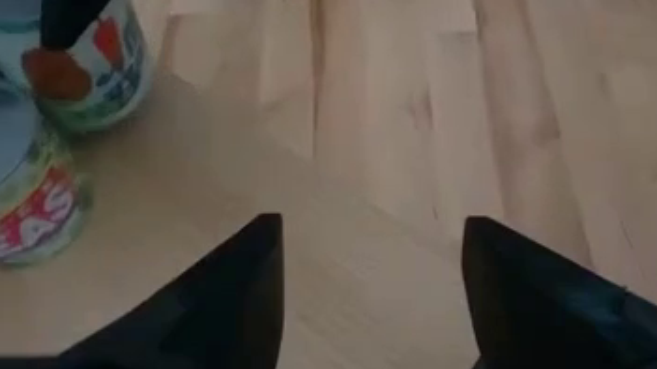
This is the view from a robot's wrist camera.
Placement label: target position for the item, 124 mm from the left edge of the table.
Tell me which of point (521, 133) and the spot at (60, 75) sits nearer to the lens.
The spot at (60, 75) is closer.
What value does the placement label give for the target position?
124 mm
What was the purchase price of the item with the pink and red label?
The purchase price cannot be determined from the photo.
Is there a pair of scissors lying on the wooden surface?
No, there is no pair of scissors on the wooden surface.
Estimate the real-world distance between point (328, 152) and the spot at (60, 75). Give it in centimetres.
Approximately 24.7 cm.
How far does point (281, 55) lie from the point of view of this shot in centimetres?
It's 51.2 cm away.
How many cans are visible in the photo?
There are two cans visible.
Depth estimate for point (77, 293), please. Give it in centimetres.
It's about 25.8 cm away.
